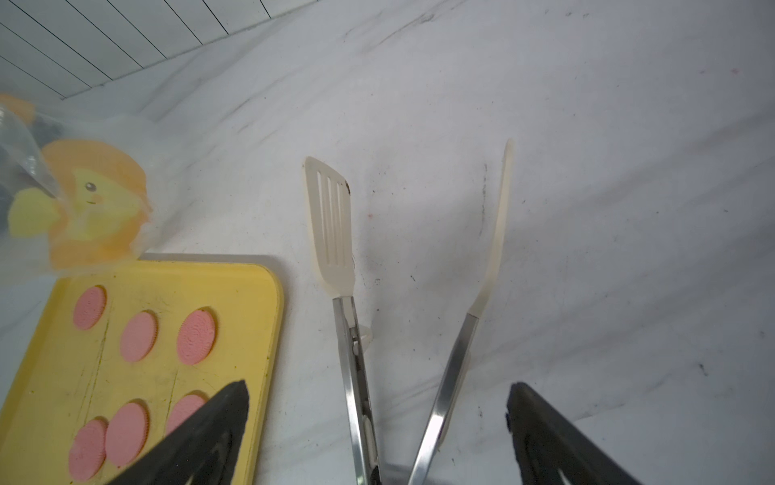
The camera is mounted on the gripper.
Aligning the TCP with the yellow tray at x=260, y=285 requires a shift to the left.
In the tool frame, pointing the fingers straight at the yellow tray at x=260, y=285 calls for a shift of 4 inches left and 2 inches down.
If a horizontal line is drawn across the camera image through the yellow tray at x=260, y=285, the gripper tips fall below it.
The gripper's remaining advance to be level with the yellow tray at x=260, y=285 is 5 inches.
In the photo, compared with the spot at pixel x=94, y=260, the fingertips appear lower.
